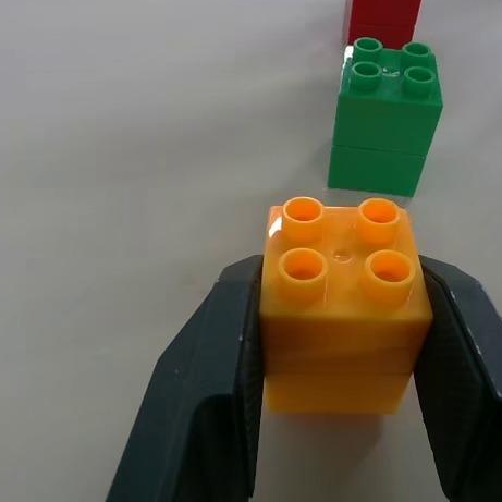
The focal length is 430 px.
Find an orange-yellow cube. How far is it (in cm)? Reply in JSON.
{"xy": [343, 307], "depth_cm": 7.7}
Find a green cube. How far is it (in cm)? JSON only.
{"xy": [383, 122], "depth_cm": 13.9}
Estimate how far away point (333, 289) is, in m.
0.080
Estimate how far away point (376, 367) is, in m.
0.087
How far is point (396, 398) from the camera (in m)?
0.098
